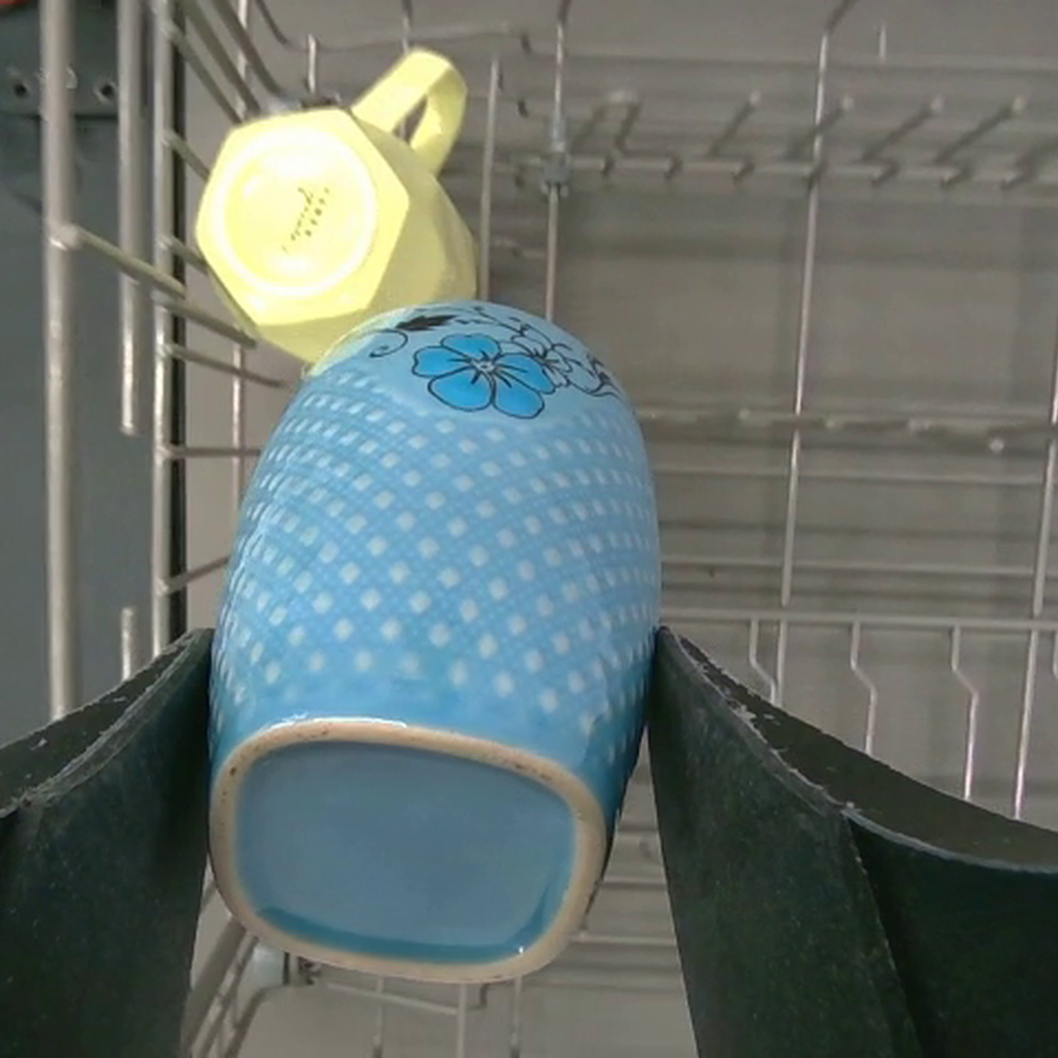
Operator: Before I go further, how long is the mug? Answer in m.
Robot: 0.115m
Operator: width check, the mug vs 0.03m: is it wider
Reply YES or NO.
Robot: YES
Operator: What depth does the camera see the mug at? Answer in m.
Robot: 0.105m
